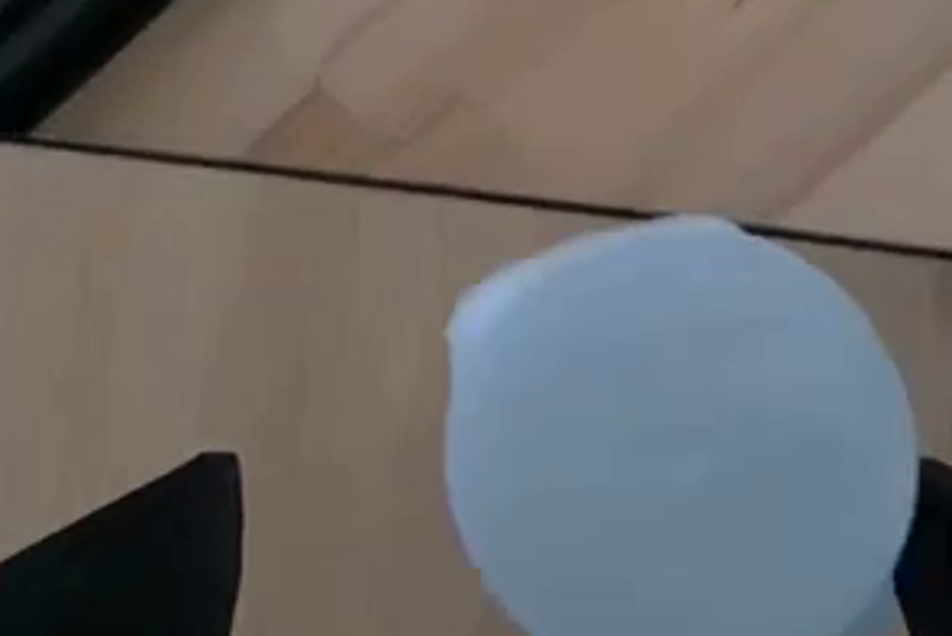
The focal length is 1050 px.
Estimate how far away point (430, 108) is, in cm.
22.6
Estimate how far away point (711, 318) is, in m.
0.08
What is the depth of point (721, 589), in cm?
8.1
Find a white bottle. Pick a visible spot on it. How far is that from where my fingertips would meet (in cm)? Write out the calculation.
Where the fingertips would meet: at (584, 515), depth ≈ 11.0 cm
White bottle: at (679, 424), depth ≈ 8.3 cm
Ahead = object depth - fingertip depth = 8.3 - 11.0 = -2.7 cm
Right of the fingertips ≈ 0.5 cm
Down from the fingertips ≈ -1.2 cm
Distance = sqrt(ahead^2 + right^2 + down^2) = sqrt((-2.7)^2 + 0.5^2 + (-1.2)^2) = 3.0 cm
